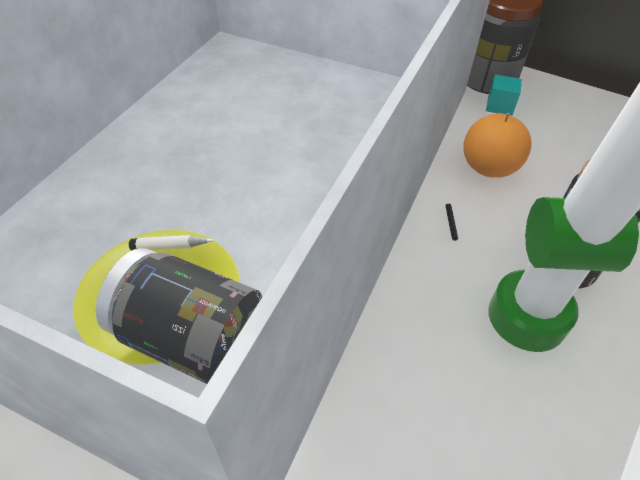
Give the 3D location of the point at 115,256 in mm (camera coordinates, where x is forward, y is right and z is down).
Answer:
(485, -196, 16)

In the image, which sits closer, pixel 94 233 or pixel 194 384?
pixel 194 384

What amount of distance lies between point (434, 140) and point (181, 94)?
0.35 m

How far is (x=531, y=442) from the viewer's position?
1.301ft

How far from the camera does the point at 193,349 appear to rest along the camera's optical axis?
35.1 cm

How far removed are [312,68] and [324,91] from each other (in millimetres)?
60

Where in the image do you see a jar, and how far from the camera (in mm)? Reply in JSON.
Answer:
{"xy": [174, 310], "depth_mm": 357}

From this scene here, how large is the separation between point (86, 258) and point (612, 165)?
45.8 cm

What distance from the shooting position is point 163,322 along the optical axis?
35.7 centimetres

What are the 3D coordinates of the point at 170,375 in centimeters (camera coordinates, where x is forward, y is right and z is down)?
(42.5, -12.5, 11.4)

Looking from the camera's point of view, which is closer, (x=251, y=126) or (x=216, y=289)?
(x=216, y=289)

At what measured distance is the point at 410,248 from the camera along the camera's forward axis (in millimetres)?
522

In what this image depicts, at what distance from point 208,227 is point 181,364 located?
0.20m

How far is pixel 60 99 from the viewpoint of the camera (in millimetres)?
561

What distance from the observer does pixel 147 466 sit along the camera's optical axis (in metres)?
0.31

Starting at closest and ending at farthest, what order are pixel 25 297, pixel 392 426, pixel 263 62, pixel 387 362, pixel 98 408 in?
pixel 98 408 → pixel 392 426 → pixel 387 362 → pixel 25 297 → pixel 263 62

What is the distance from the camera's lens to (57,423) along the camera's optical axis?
1.139ft

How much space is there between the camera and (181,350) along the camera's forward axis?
355mm
